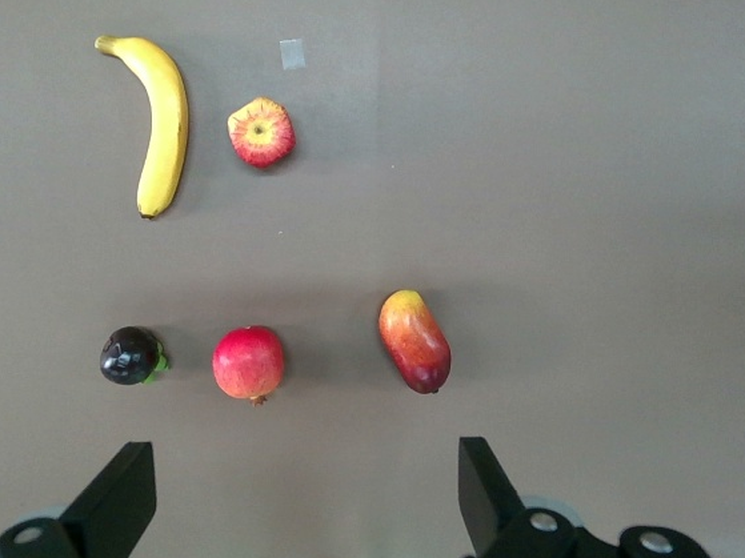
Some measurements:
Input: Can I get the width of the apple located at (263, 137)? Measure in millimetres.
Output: Maybe 63 millimetres.
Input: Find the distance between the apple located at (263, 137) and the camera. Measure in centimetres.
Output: Approximately 51.5 centimetres.
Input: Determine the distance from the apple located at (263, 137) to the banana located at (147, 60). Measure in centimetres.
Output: About 14.2 centimetres, straight-line.
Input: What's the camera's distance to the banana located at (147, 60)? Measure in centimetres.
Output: Roughly 51.7 centimetres from the viewpoint.
